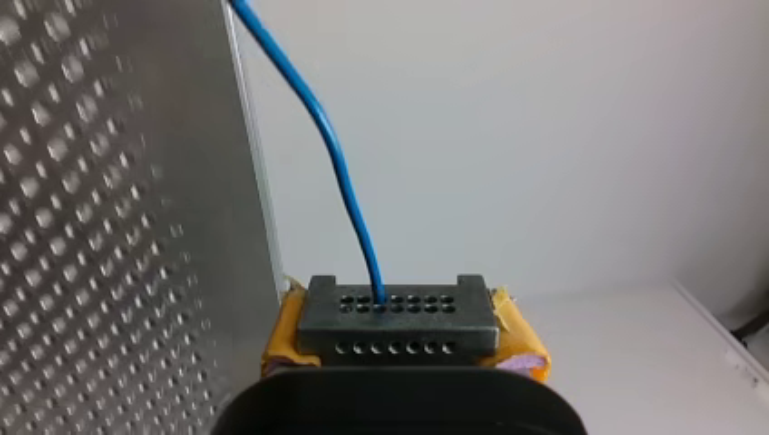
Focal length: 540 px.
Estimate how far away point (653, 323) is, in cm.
136.3
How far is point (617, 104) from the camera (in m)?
1.130
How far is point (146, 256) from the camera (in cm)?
32.3
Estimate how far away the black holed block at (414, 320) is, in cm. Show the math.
Physical size: about 4.2 cm
Opposite edges: (300, 320), (494, 320)
Size in pixels = 494 - 300 = 194 px
Depth = focal length * physical size / size in pixels = 540 * 4.2 / 194 = 11.7 cm
